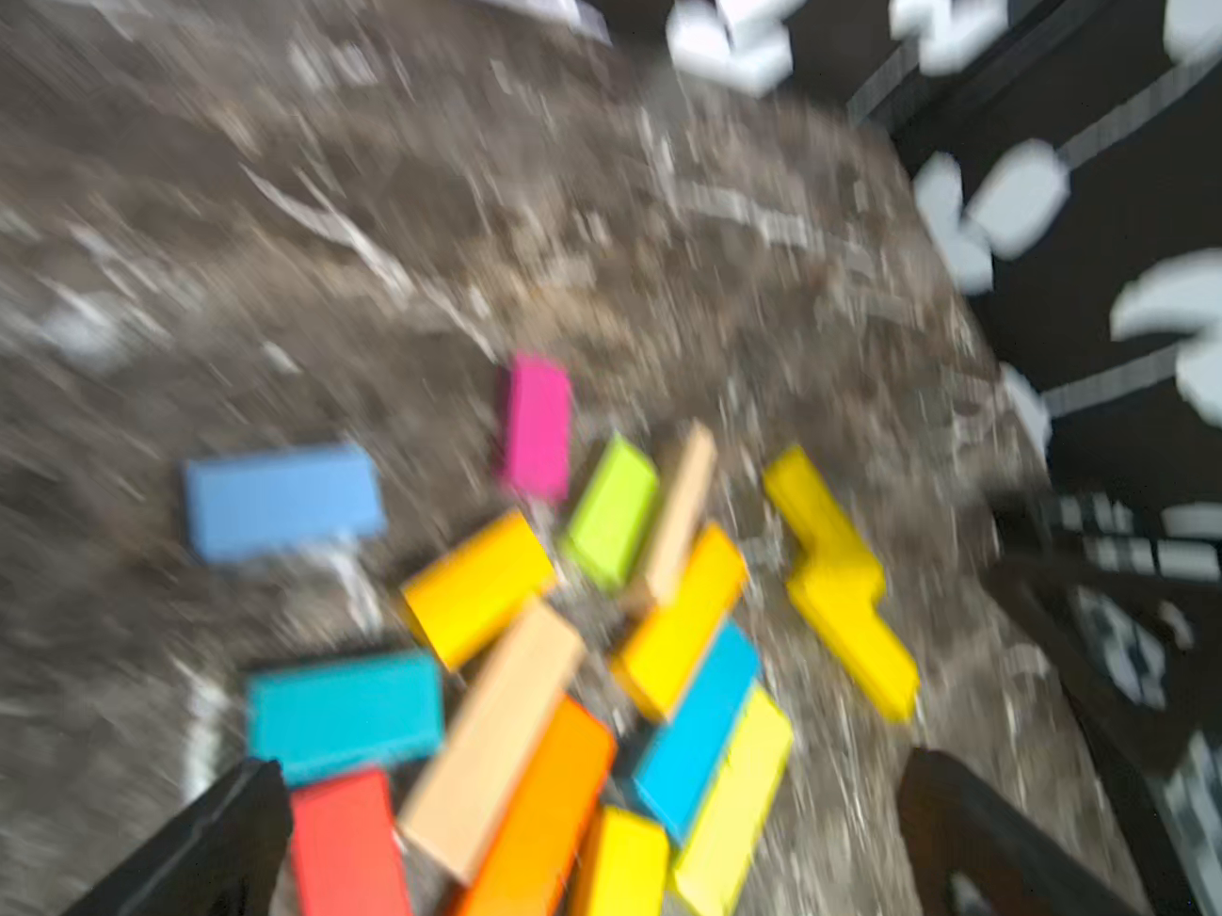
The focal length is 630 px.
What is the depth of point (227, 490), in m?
0.22
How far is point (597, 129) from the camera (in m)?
0.43
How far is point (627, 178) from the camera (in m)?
0.42
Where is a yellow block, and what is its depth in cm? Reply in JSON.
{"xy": [734, 809], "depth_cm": 27.4}
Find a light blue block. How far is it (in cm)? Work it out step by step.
Pixel: (678, 765)
Endpoints: (654, 818), (737, 627)
Apparent size = sqrt((737 - 654)^2 + (818 - 627)^2) = 208 px
True size: about 9.0 cm
Distance = focal length * true size / apparent size = 630 * 9.0 / 208 = 27.3 cm
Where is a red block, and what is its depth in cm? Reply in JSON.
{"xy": [345, 848], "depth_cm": 19.9}
